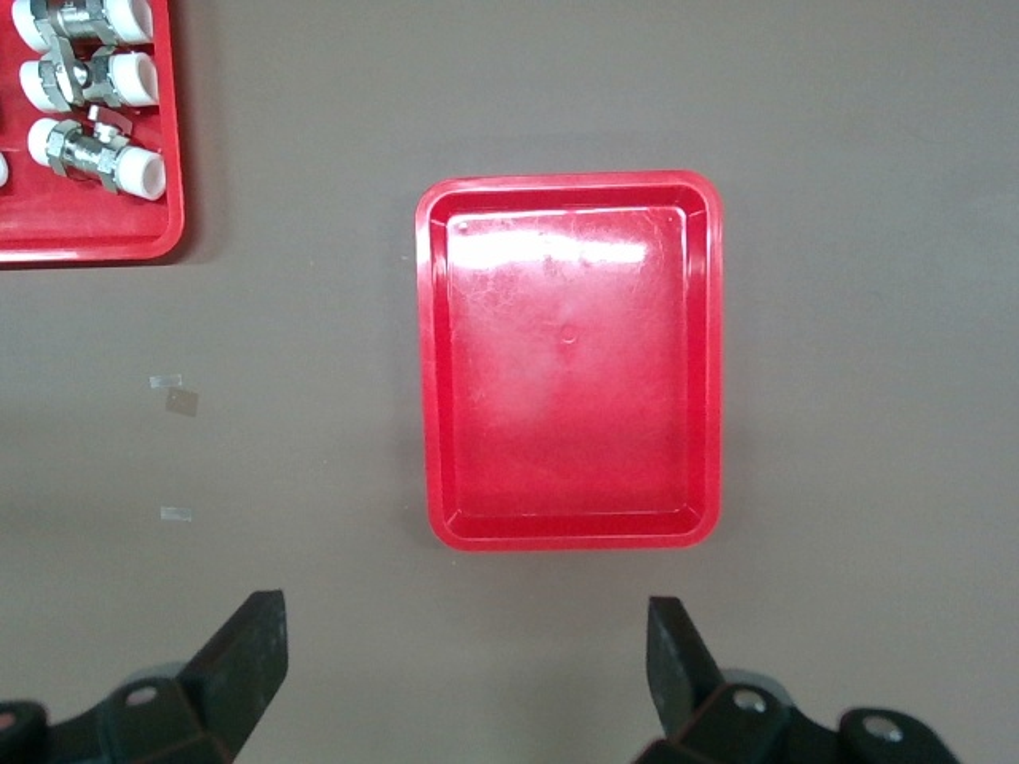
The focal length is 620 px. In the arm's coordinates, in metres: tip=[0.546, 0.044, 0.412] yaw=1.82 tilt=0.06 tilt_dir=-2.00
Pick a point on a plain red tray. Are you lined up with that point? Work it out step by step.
Plain red tray: pixel (567, 360)
Spot straight below the gripper: (518, 413)
Error right in the image ≈ 0.046 m
Error up in the image ≈ 0.049 m
Image right, in the arm's axes = (cos(yaw), sin(yaw)) = (cos(1.82), sin(1.82)) = (-0.247, 0.969)
Image up, in the arm's axes = (-sin(yaw), cos(yaw)) = (-0.969, -0.247)
Move = error right * image right + error up * image up = 0.046 * (-0.247, 0.969) + 0.049 * (-0.969, -0.247) = (-0.059, 0.032) m
Target = tip + move = (0.546, 0.044) + (-0.059, 0.032) = (0.487, 0.076) m
Distance to move = sqrt((-0.059)^2 + 0.032^2) = 0.067 m
Lined up (within 0.02 m)? 0.067 >= 0.02, so no
